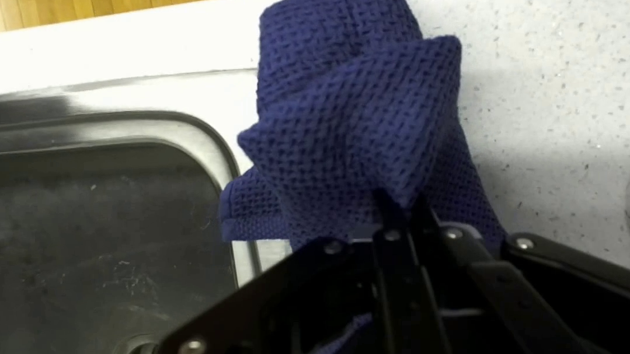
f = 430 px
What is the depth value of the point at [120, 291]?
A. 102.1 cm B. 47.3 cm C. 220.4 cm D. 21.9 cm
B. 47.3 cm

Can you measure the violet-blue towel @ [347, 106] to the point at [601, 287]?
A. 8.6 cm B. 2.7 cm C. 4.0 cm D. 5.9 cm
A. 8.6 cm

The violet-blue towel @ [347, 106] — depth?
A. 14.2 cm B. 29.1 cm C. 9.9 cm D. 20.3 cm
A. 14.2 cm

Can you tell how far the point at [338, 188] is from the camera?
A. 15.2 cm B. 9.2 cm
A. 15.2 cm

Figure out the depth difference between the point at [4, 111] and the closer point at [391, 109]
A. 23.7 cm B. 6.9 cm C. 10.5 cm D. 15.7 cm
D. 15.7 cm

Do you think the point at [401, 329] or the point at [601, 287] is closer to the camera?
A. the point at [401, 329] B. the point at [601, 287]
A. the point at [401, 329]

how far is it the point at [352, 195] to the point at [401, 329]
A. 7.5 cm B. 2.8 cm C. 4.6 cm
A. 7.5 cm

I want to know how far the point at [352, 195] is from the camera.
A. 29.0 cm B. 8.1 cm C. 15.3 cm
C. 15.3 cm

